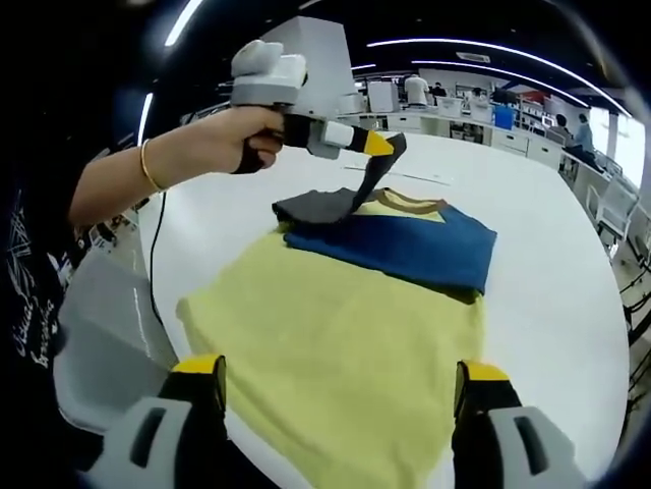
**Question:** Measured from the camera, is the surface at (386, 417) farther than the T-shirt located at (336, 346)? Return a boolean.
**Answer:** False

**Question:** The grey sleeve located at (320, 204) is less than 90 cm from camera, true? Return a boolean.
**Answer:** True

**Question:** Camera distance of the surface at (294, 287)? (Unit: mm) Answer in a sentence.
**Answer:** The estimated depth of the surface at (294, 287) from the camera is 265 mm.

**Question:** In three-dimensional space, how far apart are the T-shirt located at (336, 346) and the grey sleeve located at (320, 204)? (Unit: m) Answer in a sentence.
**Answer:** The estimated distance from the grey sleeve located at (320, 204) to the T-shirt located at (336, 346) is 0.283 m.

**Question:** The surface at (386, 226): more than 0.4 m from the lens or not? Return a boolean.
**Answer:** False

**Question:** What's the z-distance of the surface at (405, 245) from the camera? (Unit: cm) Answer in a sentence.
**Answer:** The surface at (405, 245) has a depth from the camera of 28.0 cm.

